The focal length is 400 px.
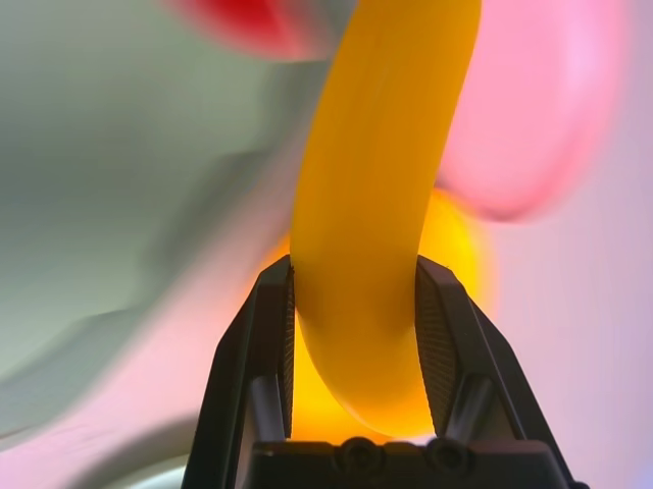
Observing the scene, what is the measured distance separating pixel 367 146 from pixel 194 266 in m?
0.14

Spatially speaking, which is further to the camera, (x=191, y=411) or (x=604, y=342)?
(x=604, y=342)

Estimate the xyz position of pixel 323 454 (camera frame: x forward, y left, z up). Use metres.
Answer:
(0.062, 0.000, -0.033)

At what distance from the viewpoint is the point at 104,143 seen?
0.573 feet

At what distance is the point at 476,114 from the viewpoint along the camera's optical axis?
0.865 feet

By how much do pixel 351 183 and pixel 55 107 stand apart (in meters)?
0.14

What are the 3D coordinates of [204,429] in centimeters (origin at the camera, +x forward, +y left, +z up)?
(6.8, 2.0, -3.2)

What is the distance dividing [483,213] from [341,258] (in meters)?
0.22

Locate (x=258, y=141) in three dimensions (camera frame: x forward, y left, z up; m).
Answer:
(0.206, 0.032, 0.053)

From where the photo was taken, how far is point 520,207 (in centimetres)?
30.3

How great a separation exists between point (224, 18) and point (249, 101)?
38 millimetres

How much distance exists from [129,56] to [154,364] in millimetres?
151

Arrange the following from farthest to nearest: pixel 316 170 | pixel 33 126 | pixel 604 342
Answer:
pixel 604 342, pixel 33 126, pixel 316 170

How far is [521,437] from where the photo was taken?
0.224ft

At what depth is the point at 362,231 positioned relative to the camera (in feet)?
0.35

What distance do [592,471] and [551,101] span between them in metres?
0.48

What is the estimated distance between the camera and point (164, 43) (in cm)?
17.4

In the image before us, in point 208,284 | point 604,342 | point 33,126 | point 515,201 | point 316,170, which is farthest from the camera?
point 604,342

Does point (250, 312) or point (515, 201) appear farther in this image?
point (515, 201)

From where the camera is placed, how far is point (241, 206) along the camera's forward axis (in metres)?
0.21

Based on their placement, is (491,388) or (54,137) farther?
(54,137)

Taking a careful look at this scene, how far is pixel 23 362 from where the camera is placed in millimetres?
182

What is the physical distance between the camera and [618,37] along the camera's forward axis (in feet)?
1.01
